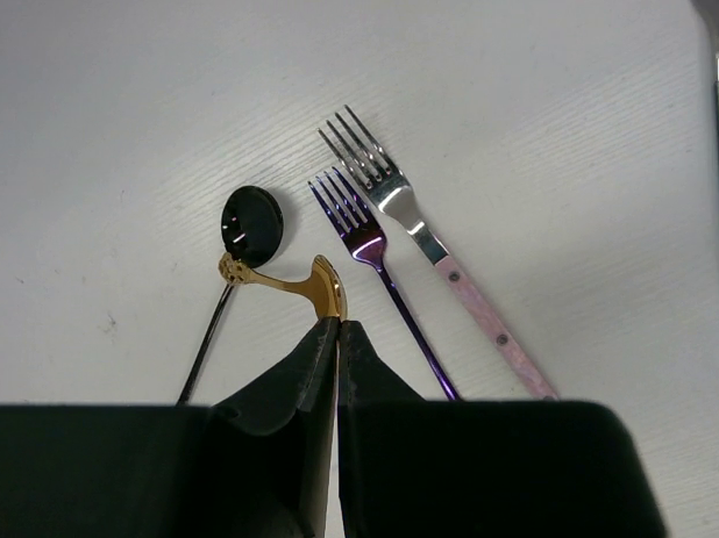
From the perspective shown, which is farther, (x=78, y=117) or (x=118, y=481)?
(x=78, y=117)

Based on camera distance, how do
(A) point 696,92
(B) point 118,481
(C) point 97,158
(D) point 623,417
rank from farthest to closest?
(C) point 97,158 > (D) point 623,417 > (A) point 696,92 > (B) point 118,481

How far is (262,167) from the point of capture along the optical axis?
27.1 centimetres

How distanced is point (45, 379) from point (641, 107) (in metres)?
0.410

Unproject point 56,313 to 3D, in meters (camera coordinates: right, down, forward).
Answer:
(-0.206, 0.030, 0.304)

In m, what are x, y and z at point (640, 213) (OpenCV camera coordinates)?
(0.154, -0.031, 0.248)

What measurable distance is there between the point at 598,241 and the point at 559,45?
107mm

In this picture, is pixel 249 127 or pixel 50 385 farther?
pixel 50 385

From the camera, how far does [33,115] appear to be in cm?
28.6

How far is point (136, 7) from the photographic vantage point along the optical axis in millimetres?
269

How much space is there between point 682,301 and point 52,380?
1.323ft

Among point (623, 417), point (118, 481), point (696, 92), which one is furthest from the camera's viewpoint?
point (623, 417)

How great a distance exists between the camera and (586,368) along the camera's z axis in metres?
0.263

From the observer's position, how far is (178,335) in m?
0.294

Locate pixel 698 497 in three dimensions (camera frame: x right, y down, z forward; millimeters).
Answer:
(201, 136, 265)

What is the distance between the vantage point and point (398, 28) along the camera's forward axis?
0.824 ft

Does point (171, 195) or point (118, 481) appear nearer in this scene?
point (118, 481)

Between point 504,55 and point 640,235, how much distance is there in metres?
0.124

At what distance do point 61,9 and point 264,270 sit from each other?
0.201m

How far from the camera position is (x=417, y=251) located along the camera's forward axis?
0.874ft

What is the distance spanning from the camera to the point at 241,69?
265 mm

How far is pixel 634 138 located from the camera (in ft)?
0.797

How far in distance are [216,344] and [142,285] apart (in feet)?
0.203
